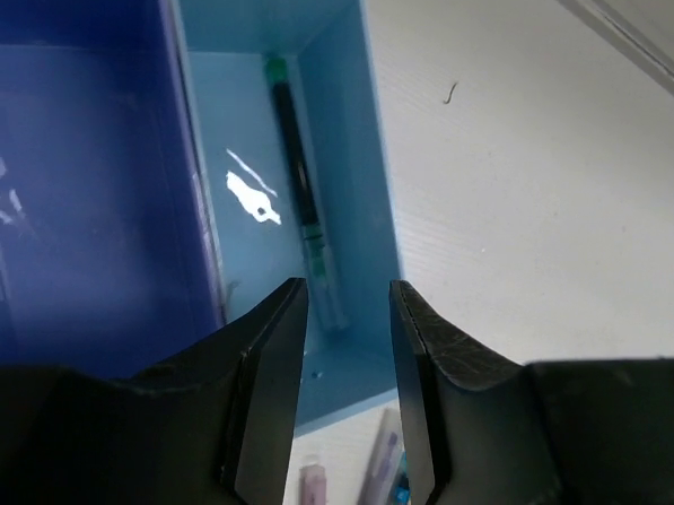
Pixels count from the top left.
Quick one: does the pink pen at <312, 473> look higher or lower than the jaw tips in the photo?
lower
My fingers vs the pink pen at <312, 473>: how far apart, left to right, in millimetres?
left by 22 millimetres
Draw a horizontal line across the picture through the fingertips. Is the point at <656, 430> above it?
no
